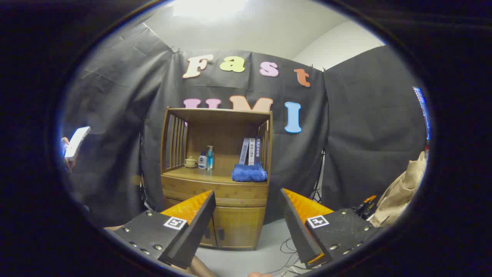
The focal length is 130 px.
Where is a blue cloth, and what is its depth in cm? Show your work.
Position in the image: (246, 173)
Endpoints: (232, 172), (266, 172)
Size in pixels = 266 − 232 = 34 px
Actual size ≈ 16.4 cm
Distance = focal length × actual size / size in pixels = 130 × 16.4 / 34 = 62.7 cm
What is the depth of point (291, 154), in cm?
101.7
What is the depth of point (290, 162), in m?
1.013
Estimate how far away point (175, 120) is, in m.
0.712
